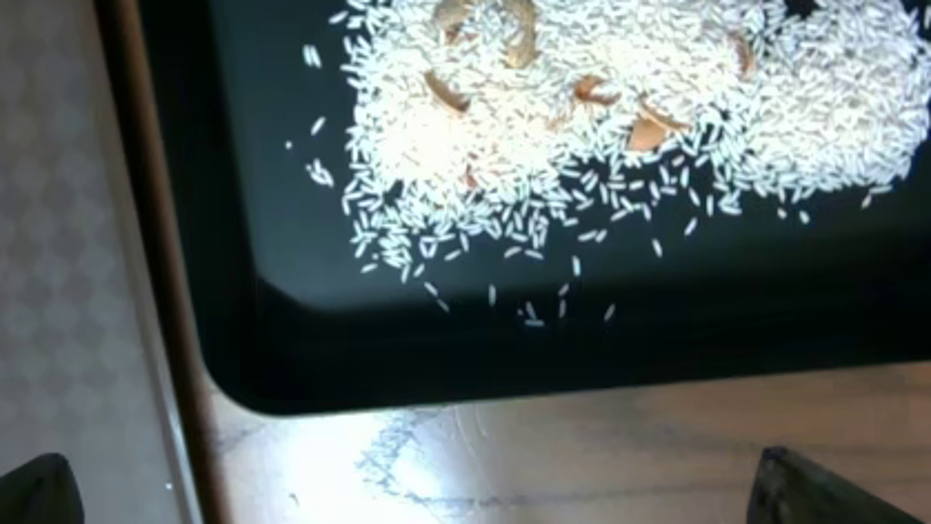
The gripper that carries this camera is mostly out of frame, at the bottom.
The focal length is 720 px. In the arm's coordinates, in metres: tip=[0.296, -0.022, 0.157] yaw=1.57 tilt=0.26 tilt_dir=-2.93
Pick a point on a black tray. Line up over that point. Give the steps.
Black tray: at (774, 296)
Spot straight below the gripper: (428, 270)
Error right in the picture ~ 0.122 m
Error up in the picture ~ -0.007 m
Picture right, in the arm's axes = (cos(yaw), sin(yaw)) = (cos(1.57), sin(1.57)) = (0.001, 1.000)
Picture up, in the arm's axes = (-sin(yaw), cos(yaw)) = (-1.000, 0.001)
Move = error right * picture right + error up * picture up = 0.122 * (0.001, 1.000) + (-0.007) * (-1.000, 0.001) = (0.007, 0.122) m
New position = tip + move = (0.296, -0.022) + (0.007, 0.122) = (0.303, 0.100) m
Distance to move = sqrt(0.007**2 + 0.122**2) = 0.122 m
Lined up to begin with (within 0.02 m)? 0.122 >= 0.02, so no
